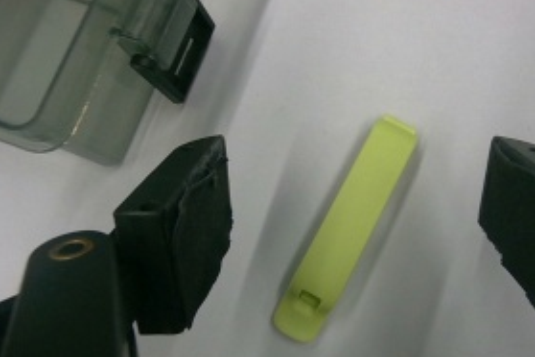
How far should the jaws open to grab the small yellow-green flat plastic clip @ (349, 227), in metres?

0.014 metres

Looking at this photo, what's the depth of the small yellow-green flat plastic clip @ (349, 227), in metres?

0.115 metres

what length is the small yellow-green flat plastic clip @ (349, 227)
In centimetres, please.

6.7 centimetres

